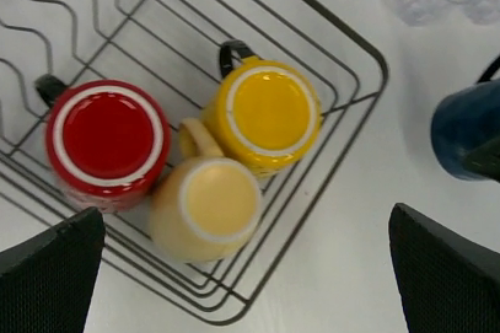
Prompt: Would panning the wrist camera slightly left bring the red mug at (108, 132) nearer the image centre?
Response: yes

Prompt: If the image were rotated 180 degrees, which side would the red mug at (108, 132) be on, left or right?
Response: right

